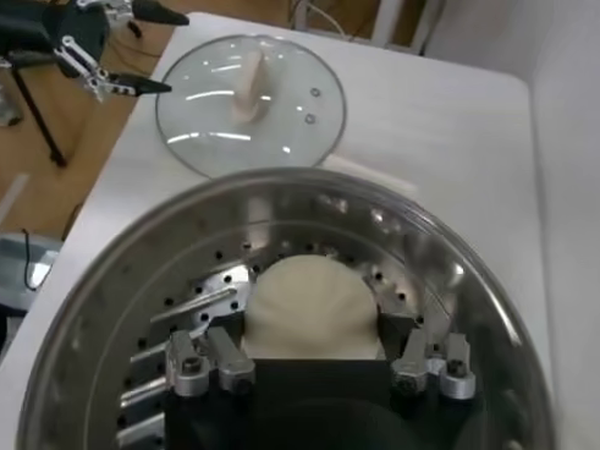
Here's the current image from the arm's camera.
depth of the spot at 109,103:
60.4 in
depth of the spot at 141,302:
12.2 in
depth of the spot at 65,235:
49.9 in
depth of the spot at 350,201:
12.1 in
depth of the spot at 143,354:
11.7 in
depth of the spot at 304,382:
6.0 in
